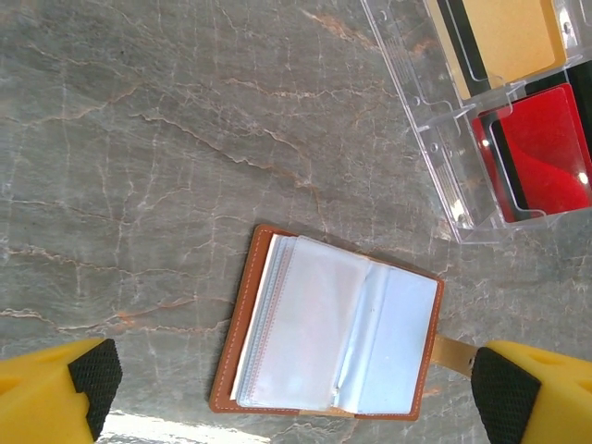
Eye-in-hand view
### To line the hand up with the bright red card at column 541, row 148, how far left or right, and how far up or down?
Just 16.6 centimeters right and 1.1 centimeters up.

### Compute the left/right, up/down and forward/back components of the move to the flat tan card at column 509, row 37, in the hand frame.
That's 13.1 centimeters right, 7.8 centimeters up and 18.4 centimeters forward.

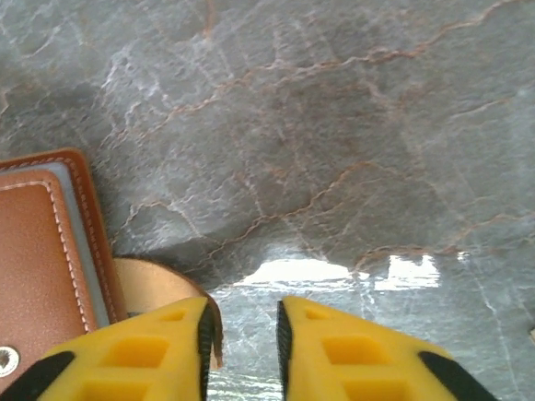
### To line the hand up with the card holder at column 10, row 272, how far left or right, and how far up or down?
Just 6.6 centimeters left and 0.4 centimeters up.

